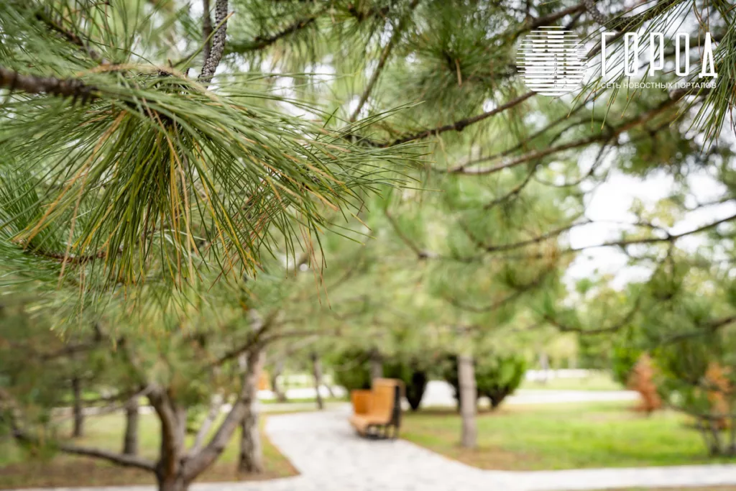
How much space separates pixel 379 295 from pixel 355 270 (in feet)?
3.53

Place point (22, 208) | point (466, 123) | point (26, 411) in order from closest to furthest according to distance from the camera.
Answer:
1. point (22, 208)
2. point (466, 123)
3. point (26, 411)

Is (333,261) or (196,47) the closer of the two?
(196,47)

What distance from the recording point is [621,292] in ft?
14.1

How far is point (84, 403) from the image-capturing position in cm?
593

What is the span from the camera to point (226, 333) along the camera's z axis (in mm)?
4469

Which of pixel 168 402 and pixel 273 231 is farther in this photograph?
pixel 168 402

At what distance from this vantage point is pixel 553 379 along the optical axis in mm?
25734

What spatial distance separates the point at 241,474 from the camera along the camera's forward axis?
6.50 meters

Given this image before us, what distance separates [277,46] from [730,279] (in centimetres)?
338

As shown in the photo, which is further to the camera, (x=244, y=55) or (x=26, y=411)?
(x=26, y=411)

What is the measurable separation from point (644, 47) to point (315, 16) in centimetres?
85

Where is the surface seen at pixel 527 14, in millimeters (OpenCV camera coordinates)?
(439, -638, 1511)

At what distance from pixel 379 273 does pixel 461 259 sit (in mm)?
2234

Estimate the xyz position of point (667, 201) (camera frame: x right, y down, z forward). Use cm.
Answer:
(189, -28, 345)

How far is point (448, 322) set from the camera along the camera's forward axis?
6.89 meters

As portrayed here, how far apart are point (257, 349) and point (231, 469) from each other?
321cm

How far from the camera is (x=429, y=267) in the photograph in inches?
143

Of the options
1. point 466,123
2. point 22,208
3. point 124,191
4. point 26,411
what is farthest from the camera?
point 26,411

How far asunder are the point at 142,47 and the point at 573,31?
3.81 ft

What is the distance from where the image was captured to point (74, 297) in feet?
4.06

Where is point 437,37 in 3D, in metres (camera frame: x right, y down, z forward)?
(0.19, -0.57, 1.50)

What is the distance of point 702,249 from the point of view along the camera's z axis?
11.9ft
